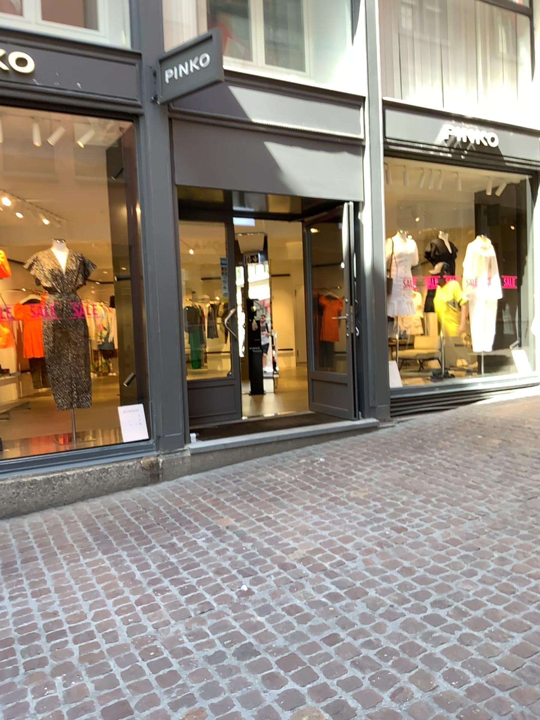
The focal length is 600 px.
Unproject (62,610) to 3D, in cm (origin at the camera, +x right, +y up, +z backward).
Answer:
(-102, -123, -294)

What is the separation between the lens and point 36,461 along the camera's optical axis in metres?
4.86

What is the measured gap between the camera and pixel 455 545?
3201mm

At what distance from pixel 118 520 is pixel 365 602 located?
6.67 feet

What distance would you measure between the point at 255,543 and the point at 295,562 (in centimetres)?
38

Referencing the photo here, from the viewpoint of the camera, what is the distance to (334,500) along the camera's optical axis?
13.5 feet

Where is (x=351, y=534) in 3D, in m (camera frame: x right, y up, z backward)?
(0.47, -1.03, -3.50)

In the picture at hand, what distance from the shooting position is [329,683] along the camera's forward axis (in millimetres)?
2170

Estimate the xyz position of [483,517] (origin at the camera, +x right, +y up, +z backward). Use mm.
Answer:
(1247, -936, -3537)

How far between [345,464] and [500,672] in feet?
9.29

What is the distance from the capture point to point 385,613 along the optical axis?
2.60 m

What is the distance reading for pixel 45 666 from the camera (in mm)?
2494

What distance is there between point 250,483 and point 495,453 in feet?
6.37

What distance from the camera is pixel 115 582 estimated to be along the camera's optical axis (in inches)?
125

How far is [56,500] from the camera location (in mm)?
4562

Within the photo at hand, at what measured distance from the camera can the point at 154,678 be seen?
232 centimetres
